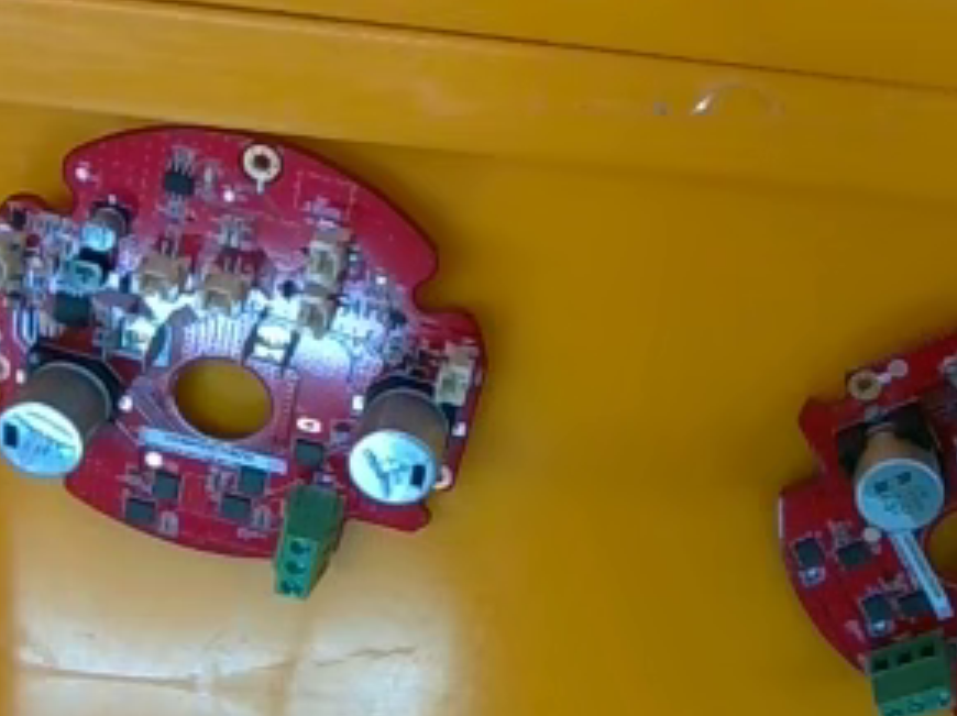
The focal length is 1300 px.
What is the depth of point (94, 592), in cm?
26.5
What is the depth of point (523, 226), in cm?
23.7
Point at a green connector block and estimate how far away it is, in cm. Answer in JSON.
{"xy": [925, 674], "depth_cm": 26.2}
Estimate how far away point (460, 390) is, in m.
0.235
